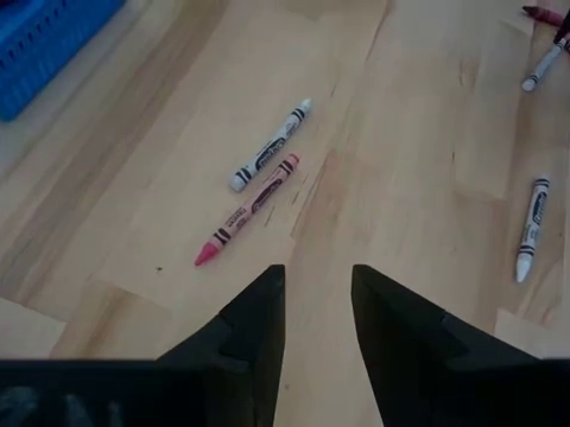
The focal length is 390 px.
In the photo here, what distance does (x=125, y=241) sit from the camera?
0.21 metres

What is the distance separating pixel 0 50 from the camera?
0.18 m

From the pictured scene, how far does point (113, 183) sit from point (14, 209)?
2.03 inches

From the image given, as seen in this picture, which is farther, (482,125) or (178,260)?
(482,125)

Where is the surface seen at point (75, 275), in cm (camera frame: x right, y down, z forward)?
(-11.0, 3.3, 20.2)

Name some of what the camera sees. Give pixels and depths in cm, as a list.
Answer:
- white crayon (268,146): 24.4 cm
- pink crayon (249,209): 22.9 cm

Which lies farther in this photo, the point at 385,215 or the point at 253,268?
the point at 385,215

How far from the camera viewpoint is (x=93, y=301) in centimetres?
19.9

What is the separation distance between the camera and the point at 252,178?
24.3 cm

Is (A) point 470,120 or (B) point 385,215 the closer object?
(B) point 385,215

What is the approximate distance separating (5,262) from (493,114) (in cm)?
34.8

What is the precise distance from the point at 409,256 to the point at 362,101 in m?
0.12

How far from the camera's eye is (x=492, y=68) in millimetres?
328

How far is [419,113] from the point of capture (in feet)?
0.96

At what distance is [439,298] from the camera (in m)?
0.24

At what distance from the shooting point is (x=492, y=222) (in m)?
0.27

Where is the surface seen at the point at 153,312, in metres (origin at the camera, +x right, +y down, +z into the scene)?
(-0.069, 0.052, 0.203)

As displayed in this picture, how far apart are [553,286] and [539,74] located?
0.624ft
